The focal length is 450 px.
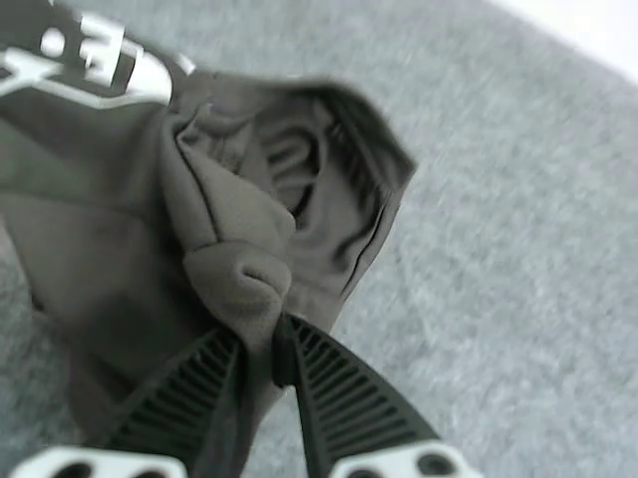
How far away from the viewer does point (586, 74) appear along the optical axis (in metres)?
0.316

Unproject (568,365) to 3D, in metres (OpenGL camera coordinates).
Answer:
(0.118, -0.061, -0.211)

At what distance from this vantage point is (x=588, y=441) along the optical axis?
19.7 centimetres

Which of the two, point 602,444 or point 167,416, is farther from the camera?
point 602,444

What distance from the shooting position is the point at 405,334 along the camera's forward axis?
19.9 centimetres

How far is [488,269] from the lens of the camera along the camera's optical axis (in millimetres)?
226

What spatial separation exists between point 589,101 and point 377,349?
23.6 centimetres

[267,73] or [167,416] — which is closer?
[167,416]

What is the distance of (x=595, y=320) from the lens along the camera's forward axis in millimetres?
226

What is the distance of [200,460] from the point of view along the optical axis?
0.079 meters

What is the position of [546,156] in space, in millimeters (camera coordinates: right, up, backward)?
(138, 46, -269)

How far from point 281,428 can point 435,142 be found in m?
0.172

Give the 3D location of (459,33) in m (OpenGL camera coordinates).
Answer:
(0.098, 0.135, -0.305)

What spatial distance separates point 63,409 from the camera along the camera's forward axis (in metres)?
0.157

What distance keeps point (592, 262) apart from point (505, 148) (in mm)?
78

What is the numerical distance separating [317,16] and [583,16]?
209 millimetres

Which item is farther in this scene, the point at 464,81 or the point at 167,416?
the point at 464,81

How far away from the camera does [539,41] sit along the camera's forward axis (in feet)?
1.053

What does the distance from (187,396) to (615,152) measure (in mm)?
301

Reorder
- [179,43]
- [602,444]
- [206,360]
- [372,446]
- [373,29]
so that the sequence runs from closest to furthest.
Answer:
[372,446] → [206,360] → [602,444] → [179,43] → [373,29]

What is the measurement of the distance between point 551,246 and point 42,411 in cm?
24.1

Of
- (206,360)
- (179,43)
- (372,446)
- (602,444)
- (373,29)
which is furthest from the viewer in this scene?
(373,29)

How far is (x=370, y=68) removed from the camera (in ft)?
0.889
